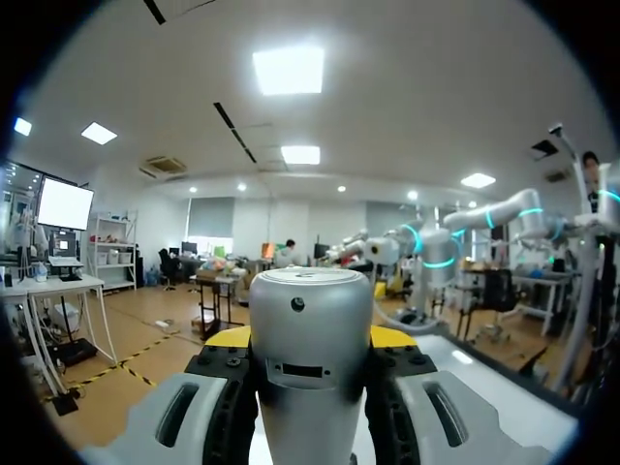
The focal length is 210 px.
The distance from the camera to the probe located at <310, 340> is 2.7 inches.
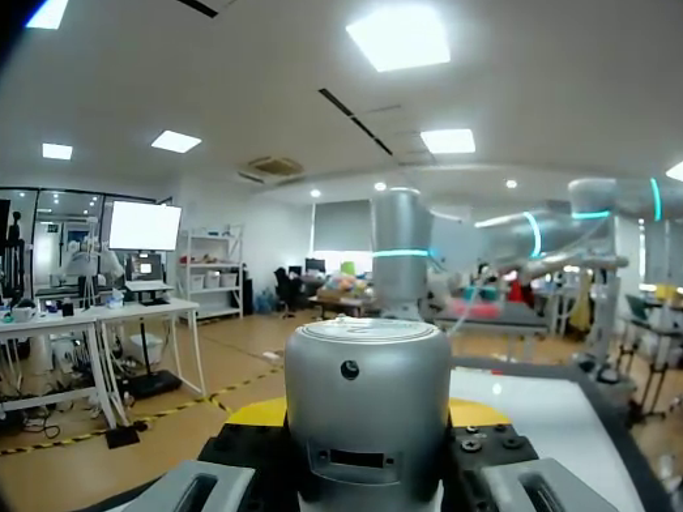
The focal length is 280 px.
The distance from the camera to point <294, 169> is 177.3 inches.
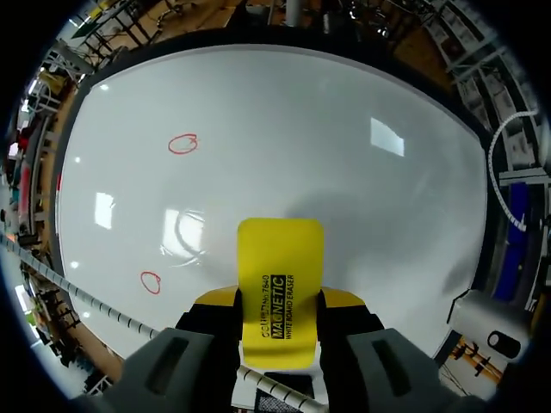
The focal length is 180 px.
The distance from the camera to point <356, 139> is 6.6 inches.
